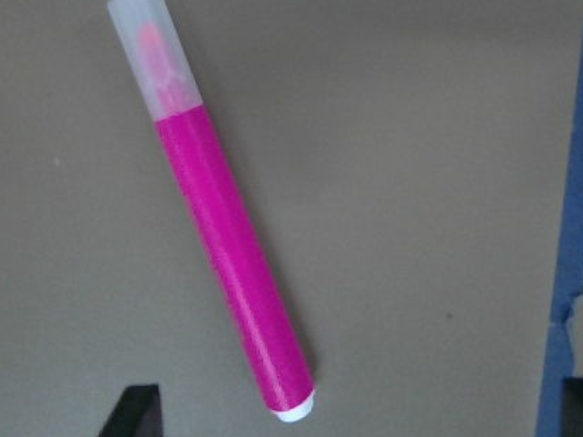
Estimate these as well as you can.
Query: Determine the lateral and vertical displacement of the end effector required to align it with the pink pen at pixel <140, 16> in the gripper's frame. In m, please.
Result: left: 0.059 m, then up: 0.095 m
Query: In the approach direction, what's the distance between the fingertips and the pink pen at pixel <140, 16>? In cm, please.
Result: 3.5 cm
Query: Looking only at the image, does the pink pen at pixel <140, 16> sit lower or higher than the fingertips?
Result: higher
